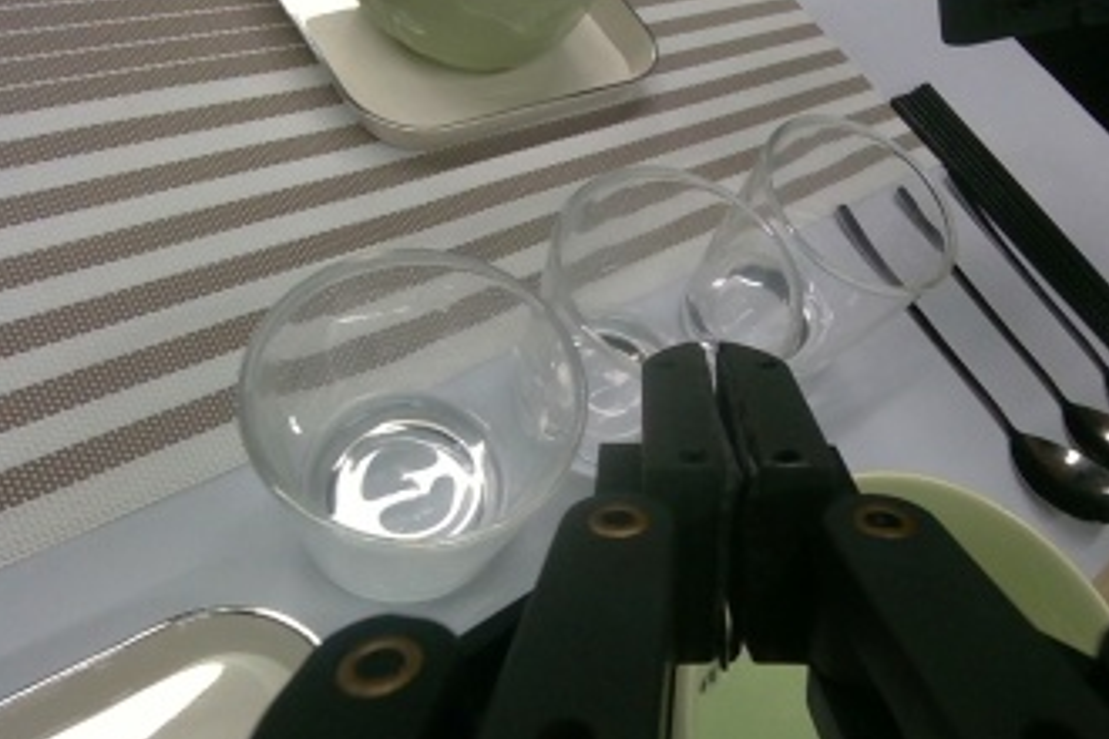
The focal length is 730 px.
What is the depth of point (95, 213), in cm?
24.1
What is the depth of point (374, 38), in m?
0.31
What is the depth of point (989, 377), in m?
0.34
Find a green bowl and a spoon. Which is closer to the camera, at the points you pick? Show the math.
Green bowl: pixel (478, 11), depth ≈ 26.7 cm
Spoon: pixel (1060, 475), depth ≈ 31.4 cm
Comparison: 26.7 < 31.4
Answer: green bowl
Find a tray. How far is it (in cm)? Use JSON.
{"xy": [428, 105], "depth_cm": 30.5}
